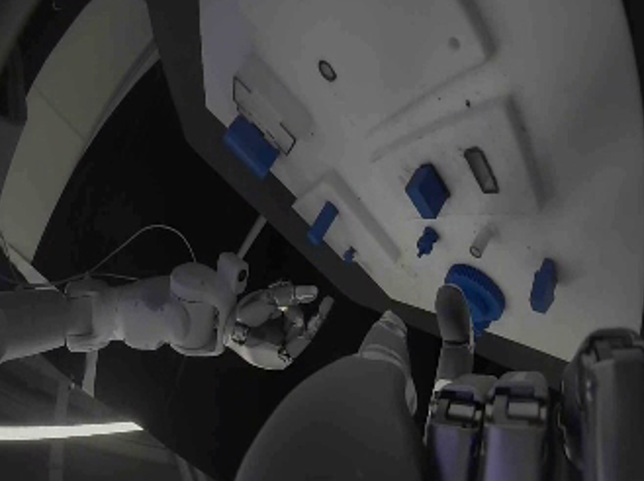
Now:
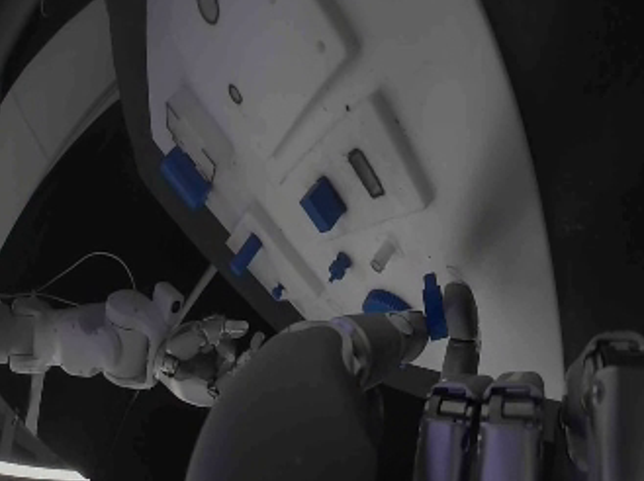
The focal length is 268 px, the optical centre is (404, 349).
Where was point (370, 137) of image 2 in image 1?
[495, 140]
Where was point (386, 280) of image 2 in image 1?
[478, 262]
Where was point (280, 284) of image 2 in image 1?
[352, 248]
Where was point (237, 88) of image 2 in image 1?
[331, 66]
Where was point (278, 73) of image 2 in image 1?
[391, 58]
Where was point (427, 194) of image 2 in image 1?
[542, 198]
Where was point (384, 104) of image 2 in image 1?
[514, 112]
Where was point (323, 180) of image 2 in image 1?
[429, 168]
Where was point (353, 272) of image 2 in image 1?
[441, 248]
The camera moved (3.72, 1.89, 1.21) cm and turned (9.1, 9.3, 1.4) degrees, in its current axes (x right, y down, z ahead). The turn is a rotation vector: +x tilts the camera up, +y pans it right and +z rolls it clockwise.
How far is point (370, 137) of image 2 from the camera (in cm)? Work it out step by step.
Match in image 1: (495, 140)
Lens distortion: too large to triangulate
Depth by eye ≈ 10.9 cm
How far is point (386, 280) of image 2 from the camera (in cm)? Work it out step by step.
Match in image 1: (478, 262)
Lens distortion: too large to triangulate
Depth by eye ≈ 21.3 cm
